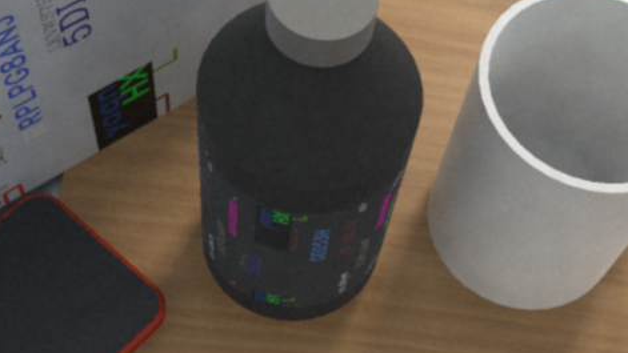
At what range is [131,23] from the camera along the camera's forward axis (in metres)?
0.400

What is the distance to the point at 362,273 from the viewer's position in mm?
416

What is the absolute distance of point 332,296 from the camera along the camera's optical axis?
1.366ft

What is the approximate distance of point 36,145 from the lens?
1.392 feet

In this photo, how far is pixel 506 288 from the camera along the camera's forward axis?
0.426 meters

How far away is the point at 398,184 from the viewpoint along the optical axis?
367mm

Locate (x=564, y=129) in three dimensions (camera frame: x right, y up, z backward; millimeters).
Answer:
(102, 19, -458)

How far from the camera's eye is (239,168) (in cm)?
33.5

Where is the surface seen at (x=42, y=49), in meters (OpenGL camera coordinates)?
(-0.089, 0.042, -0.379)

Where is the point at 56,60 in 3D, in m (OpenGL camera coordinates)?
(-0.087, 0.039, -0.389)

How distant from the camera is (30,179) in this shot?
44.0 centimetres

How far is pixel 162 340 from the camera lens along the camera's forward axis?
0.424 metres
